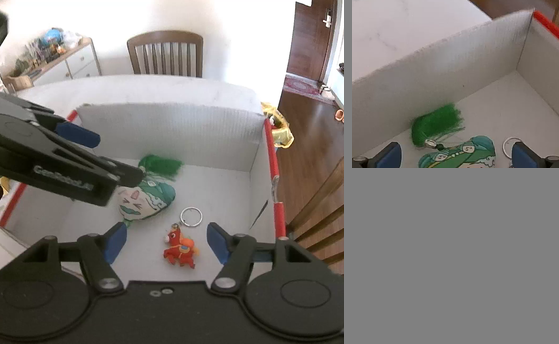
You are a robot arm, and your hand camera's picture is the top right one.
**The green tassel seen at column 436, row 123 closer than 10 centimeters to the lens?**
no

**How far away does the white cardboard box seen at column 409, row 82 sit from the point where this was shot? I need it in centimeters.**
21.7

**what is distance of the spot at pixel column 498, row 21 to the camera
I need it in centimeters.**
22.8

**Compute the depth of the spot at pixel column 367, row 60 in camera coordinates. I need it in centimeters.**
33.7

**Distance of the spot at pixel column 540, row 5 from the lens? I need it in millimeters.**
1712

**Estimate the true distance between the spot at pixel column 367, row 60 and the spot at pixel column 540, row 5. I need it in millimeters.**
1698

